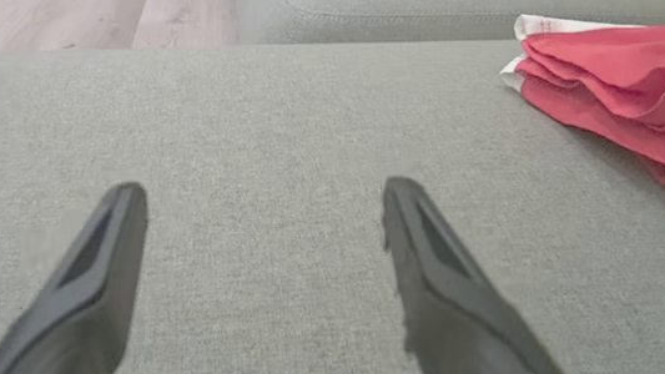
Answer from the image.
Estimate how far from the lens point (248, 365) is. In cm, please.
23.1 cm
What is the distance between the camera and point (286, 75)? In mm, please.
438 mm
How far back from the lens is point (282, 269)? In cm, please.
26.9 cm
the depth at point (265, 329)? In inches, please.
9.6 in
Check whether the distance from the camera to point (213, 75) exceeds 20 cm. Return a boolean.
true
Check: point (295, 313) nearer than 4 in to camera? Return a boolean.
false
